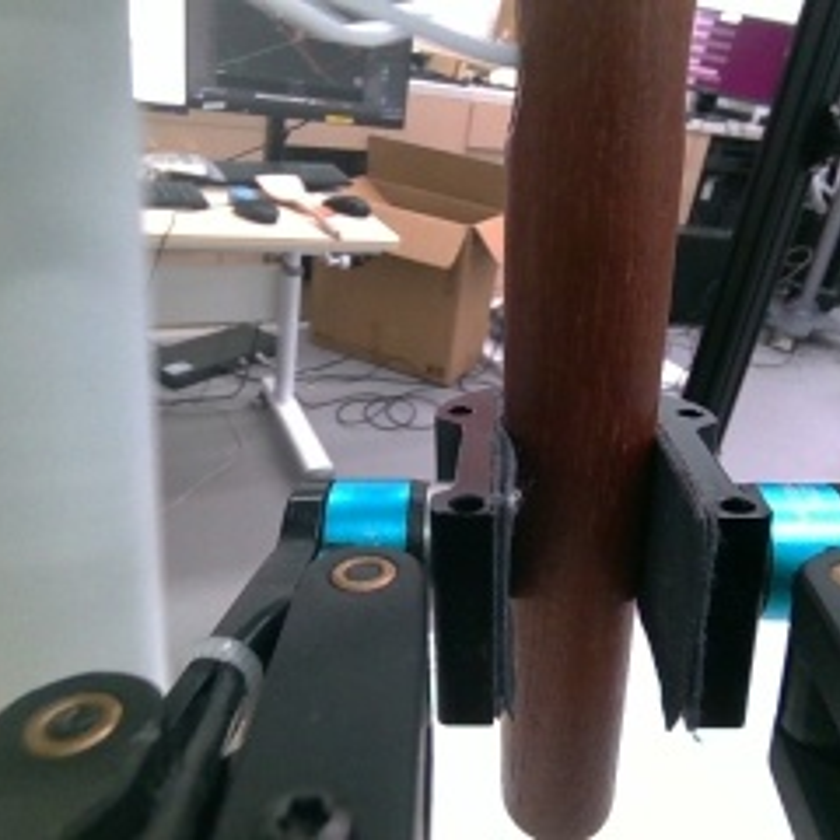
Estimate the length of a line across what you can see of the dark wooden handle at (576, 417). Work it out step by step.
Real size ~ 1.8 cm
Opposite edges: (507, 412), (657, 423)
Size in pixels = sqrt((657 - 507)**2 + (423 - 412)**2) = 150 px
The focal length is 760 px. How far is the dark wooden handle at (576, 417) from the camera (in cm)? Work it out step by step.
Distance from the camera = focal length * real size / size in pixels = 760 * 1.8 / 150 = 9.1 cm
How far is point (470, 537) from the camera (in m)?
0.077
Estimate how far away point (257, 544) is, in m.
1.611
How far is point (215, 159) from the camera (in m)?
1.740
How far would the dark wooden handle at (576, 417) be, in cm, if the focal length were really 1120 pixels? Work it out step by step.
Distance from the camera = focal length * real size / size in pixels = 1120 * 1.8 / 150 = 13.4 cm
